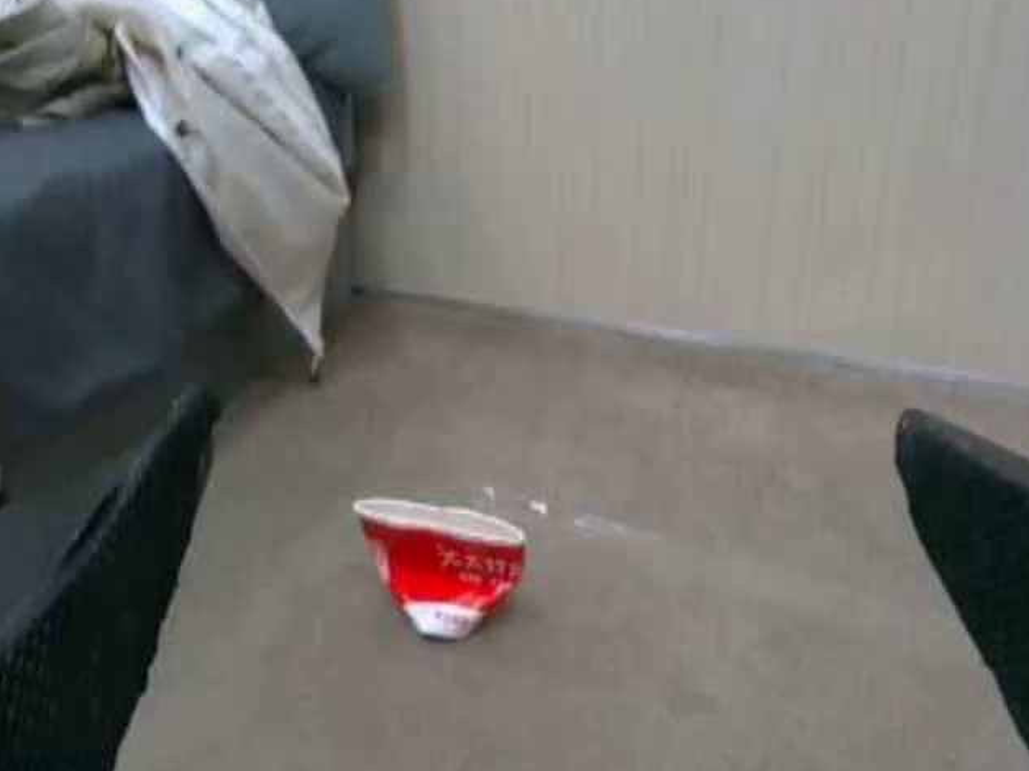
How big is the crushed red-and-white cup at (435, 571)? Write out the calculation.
Real size: about 12.7 cm
Edge pixels: (376, 563), (518, 583)
Apparent size = sqrt((518 - 376)^2 + (583 - 563)^2) = 143 px
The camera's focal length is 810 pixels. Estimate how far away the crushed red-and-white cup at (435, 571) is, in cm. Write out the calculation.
Distance from the camera = focal length * real size / apparent size = 810 * 12.7 / 143 = 71.9 cm
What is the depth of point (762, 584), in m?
0.747
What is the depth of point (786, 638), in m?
0.690
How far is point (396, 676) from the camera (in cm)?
66.9
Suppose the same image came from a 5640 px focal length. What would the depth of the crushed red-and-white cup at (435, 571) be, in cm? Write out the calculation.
Distance from the camera = focal length * real size / apparent size = 5640 * 12.7 / 143 = 500.9 cm
